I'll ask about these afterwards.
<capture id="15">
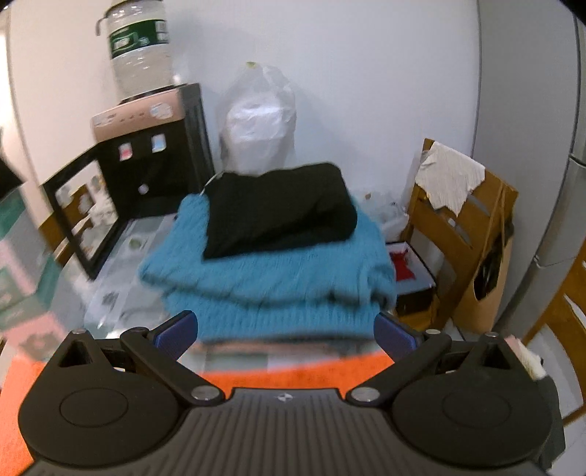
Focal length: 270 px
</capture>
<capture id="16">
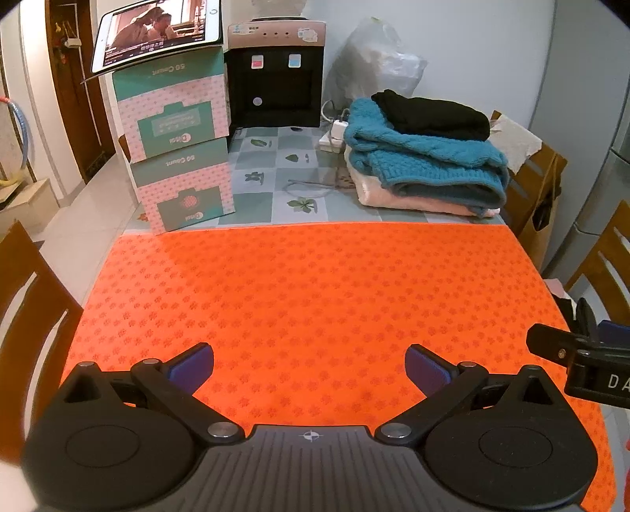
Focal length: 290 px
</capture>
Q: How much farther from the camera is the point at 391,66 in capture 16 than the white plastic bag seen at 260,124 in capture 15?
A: 10.2 centimetres
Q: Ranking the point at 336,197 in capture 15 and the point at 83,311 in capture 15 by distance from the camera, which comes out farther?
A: The point at 83,311 in capture 15
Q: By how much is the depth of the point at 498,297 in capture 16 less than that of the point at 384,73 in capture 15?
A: 33.7 centimetres
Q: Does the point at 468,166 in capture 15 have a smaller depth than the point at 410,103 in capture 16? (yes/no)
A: No
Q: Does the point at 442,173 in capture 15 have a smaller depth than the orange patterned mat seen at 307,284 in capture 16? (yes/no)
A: No
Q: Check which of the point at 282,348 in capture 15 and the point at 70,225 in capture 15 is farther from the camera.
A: The point at 70,225 in capture 15
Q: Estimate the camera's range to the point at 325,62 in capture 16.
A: 83.6 centimetres
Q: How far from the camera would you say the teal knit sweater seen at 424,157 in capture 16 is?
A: 47.4 centimetres
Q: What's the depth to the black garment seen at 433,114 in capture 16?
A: 46.8 centimetres
